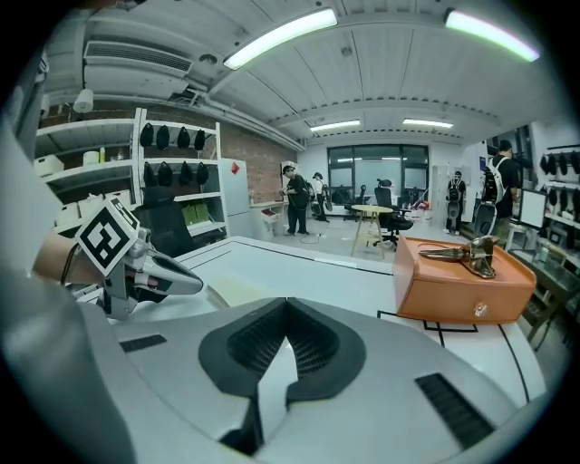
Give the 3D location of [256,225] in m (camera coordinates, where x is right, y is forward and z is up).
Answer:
(-0.651, 2.704, 0.110)

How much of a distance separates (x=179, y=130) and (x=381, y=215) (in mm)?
3101

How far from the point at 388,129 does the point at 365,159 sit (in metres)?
1.265

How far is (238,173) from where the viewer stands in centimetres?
199.8

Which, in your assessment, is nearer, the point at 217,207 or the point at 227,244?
the point at 227,244

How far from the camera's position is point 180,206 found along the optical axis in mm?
1131

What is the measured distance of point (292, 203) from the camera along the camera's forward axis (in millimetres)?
2824

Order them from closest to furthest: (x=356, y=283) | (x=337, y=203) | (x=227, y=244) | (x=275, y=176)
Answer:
1. (x=356, y=283)
2. (x=227, y=244)
3. (x=275, y=176)
4. (x=337, y=203)

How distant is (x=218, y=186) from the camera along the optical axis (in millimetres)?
1716

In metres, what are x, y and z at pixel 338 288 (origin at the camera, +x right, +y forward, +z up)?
(0.089, 0.229, -0.105)

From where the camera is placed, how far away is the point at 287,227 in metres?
3.516

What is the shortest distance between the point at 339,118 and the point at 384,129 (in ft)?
5.489

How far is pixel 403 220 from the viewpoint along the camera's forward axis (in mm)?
1924

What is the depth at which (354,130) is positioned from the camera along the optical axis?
357.3 cm

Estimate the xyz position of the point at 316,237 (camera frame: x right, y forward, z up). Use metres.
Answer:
(0.589, 2.898, -0.156)

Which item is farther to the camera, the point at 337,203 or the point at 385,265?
the point at 337,203

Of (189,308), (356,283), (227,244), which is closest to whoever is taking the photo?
(189,308)

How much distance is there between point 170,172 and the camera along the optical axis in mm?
1063

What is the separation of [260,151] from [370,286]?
3.800 metres

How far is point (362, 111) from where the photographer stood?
7.211 feet

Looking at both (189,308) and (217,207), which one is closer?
(189,308)

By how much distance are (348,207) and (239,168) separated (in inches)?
135.30

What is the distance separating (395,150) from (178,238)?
5.807 metres
